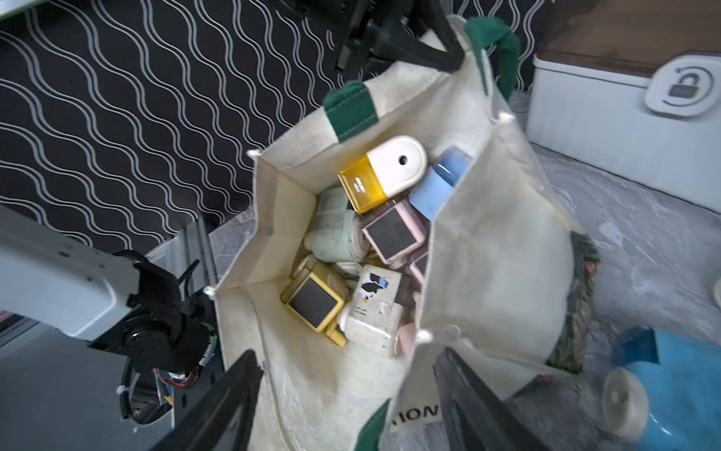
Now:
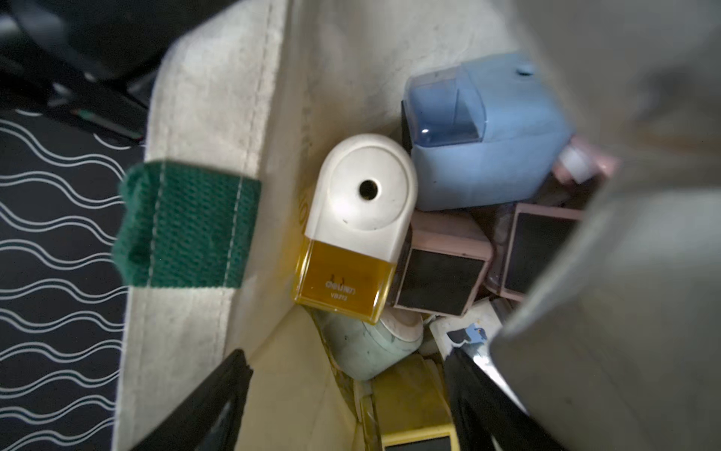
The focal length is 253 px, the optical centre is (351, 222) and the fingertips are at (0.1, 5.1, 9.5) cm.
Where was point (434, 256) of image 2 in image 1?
[399, 219]
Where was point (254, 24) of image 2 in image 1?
[422, 78]
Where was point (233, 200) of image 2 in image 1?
[368, 116]
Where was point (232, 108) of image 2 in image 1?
[395, 94]
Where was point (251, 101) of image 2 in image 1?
[401, 97]
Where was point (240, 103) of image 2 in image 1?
[398, 95]
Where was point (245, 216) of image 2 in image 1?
[365, 125]
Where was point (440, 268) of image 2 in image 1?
[397, 227]
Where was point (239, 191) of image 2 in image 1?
[370, 114]
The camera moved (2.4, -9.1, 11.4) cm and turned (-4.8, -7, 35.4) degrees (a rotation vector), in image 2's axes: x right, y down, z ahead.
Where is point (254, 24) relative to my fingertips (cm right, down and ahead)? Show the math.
Same point in image 1: (422, 78)
Lens distortion: small, but non-square pixels can throw off triangulation
Depth by eye ≈ 7.6 cm
Right of the camera ≈ -2.9 cm
Down from the camera ≈ -5.5 cm
Offset = (right, down, depth) − fingertips = (-2.9, -5.5, 7.6) − (0.1, 5.1, 9.5) = (-3.0, -10.6, -1.9) cm
Between the fingers? no
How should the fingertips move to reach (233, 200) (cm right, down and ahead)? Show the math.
Same point in image 1: (368, 116)
Lens distortion: small, but non-square pixels can throw off triangulation
Depth by eye ≈ 8.5 cm
Right of the camera = (x − centre x) × depth ÷ focal length = (233 − 351) × 8.5 ÷ 253 = -4.0 cm
Down from the camera = (y − centre y) × depth ÷ focal length = (200 − 222) × 8.5 ÷ 253 = -0.7 cm
Offset = (right, down, depth) − fingertips = (-4.0, -0.7, 8.5) − (0.1, 5.1, 9.5) = (-4.1, -5.8, -1.0) cm
Between the fingers? no
